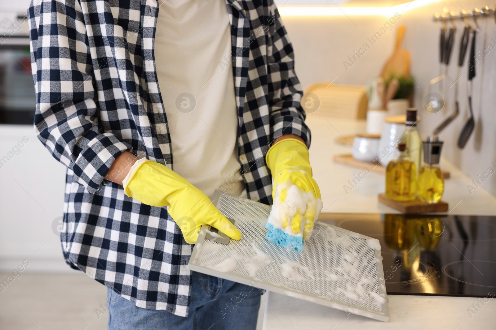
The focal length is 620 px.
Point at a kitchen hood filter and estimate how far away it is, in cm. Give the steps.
Location: (293, 270)
Endpoints: (199, 233), (385, 288)
Size in pixels = sqrt((385 - 199)^2 + (288 - 233)^2) = 194 px
True size ≈ 34.6 cm
Distance = focal length * true size / size in pixels = 620 * 34.6 / 194 = 110.6 cm
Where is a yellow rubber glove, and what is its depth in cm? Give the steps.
Location: (176, 199)
Endpoints: (131, 169), (239, 239)
Size in pixels = sqrt((239 - 131)^2 + (239 - 169)^2) = 129 px
True size ≈ 23.9 cm
Distance = focal length * true size / size in pixels = 620 * 23.9 / 129 = 114.9 cm
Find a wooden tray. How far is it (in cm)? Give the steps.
Location: (369, 165)
Endpoints: (332, 159), (448, 176)
Size in pixels = sqrt((448 - 332)^2 + (176 - 159)^2) = 117 px
True size ≈ 38.8 cm
Distance = focal length * true size / size in pixels = 620 * 38.8 / 117 = 205.6 cm
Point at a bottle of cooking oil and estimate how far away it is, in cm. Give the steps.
Location: (413, 139)
Endpoints: (409, 108), (417, 175)
Size in pixels = sqrt((417 - 409)^2 + (175 - 108)^2) = 67 px
True size ≈ 18.9 cm
Distance = focal length * true size / size in pixels = 620 * 18.9 / 67 = 174.9 cm
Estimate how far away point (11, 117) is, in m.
2.53
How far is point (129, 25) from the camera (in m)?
1.19
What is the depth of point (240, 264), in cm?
107.3
